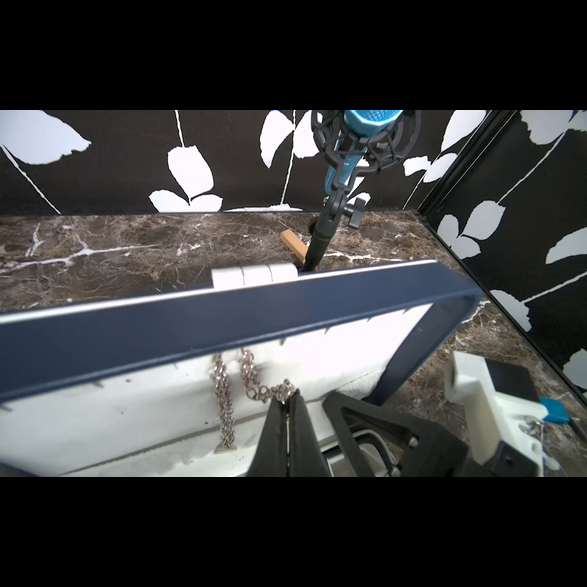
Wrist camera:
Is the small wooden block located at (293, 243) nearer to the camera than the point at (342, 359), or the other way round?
The point at (342, 359)

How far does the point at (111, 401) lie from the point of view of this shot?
Approximately 93 mm

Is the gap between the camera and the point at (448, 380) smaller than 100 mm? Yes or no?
No

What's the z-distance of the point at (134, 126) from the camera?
Approximately 326 mm

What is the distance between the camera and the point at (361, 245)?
Approximately 469 mm

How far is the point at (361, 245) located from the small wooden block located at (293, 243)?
Approximately 168 mm

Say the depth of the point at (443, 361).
Approximately 338 mm

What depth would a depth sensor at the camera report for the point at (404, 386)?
Approximately 303 mm

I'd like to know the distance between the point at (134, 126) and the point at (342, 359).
Approximately 443 mm

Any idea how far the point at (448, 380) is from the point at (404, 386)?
Approximately 163 mm

